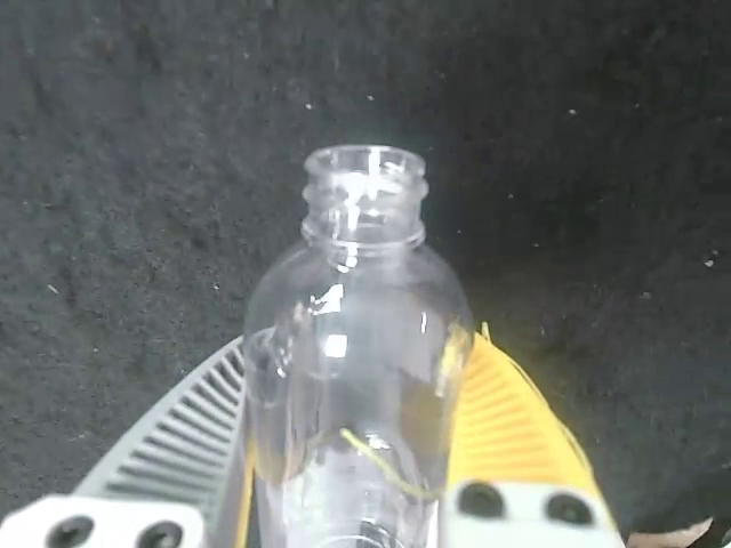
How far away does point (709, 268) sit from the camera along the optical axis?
0.140m

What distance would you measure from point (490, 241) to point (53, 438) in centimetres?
15.2

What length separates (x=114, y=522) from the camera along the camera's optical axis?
2.81 inches

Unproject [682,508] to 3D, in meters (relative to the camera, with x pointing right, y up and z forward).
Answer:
(0.109, -0.079, 0.171)

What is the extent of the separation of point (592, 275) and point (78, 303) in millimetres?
144

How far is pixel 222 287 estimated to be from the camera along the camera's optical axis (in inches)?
5.74

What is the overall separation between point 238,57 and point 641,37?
9.4 cm

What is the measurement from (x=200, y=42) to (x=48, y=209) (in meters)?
0.060

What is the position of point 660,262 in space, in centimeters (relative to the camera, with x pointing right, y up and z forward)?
(8.3, 0.2, 14.0)

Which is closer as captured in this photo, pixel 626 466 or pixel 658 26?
pixel 658 26

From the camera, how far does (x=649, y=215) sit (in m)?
0.135

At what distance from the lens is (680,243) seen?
137 mm

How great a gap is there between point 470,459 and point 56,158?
0.121 meters

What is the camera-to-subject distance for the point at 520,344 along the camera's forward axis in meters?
0.151

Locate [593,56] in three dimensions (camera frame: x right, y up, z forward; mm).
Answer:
(56, 50, 121)

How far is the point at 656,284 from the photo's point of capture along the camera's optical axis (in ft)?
0.467

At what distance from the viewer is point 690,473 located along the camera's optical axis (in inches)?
6.53

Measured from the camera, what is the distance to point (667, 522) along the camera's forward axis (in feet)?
0.571
